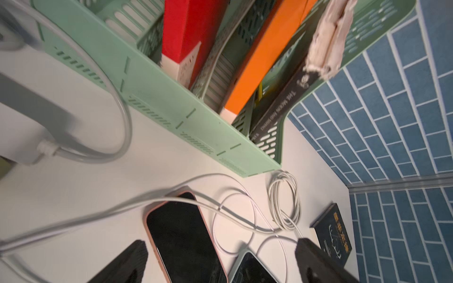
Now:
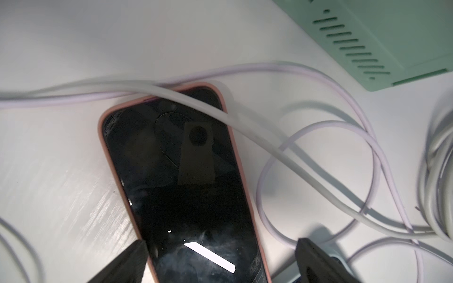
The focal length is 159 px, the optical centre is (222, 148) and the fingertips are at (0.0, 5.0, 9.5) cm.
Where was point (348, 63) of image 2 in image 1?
[233, 170]
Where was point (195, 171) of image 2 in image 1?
[187, 230]
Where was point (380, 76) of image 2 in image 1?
[243, 174]
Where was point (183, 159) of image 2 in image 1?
[180, 224]
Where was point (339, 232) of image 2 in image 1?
[249, 241]
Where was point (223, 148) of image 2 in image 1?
[196, 215]
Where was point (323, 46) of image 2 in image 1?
[223, 165]
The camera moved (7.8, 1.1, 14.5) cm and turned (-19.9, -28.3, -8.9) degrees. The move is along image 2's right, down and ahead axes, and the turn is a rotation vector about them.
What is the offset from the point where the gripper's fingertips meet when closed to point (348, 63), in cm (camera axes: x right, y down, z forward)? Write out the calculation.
Same point in image 1: (233, 170)
Lens distortion: small, but non-square pixels can throw off triangulation
Depth ≈ 10.8 cm
Right of the camera ≈ 8.6 cm
Down from the camera ≈ -5.4 cm
From the fingertips = (right, down, depth) - fingertips = (8.6, -5.4, 10.8) - (0.0, 5.0, 9.5) = (8.6, -10.4, 1.3) cm
Between the fingers? no
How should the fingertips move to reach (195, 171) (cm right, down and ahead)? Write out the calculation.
Same point in image 1: (187, 230)
Lens distortion: small
Without the rotation = (187, 230) rotated by (19.9, 28.3, 8.9) degrees = (260, 168)
Disparity in x = 260 - 195 = 65 px
Pixels from centre = 260 - 222 = 38 px
Depth = (focal length * move right - pixels from centre * move ahead) / disparity = (159 * 7.8 - 38 * 14.5) / 65 = (1240.2 - 551) / 65 = 689.2 / 65 = 10.6 cm
Right of the camera = (x - centre x) * depth / focal length = (195 - 222) * 10.6 / 159 = -1.8 cm
Down from the camera = (y - centre y) * depth / focal length = (171 - 148) * 10.6 / 159 = 1.5 cm
From the fingertips = (right, down, depth) - fingertips = (-1.8, 1.5, 10.6) - (0.0, 5.0, 9.5) = (-1.8, -3.5, 1.1) cm
Between the fingers? no
